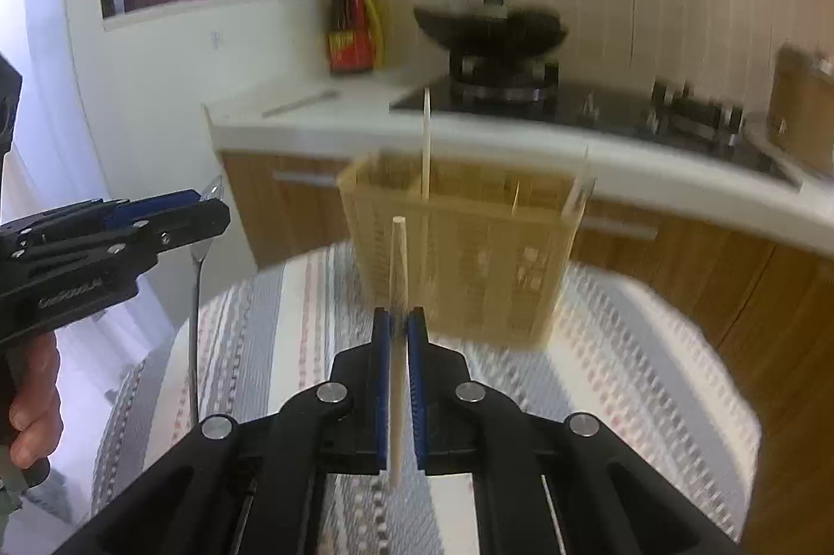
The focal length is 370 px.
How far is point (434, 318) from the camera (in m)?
0.325
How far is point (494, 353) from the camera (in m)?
0.310
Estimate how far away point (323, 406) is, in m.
0.075
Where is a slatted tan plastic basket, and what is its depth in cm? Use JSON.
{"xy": [491, 236], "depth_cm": 24.7}
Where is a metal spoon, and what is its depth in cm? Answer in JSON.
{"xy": [199, 250], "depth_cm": 15.4}
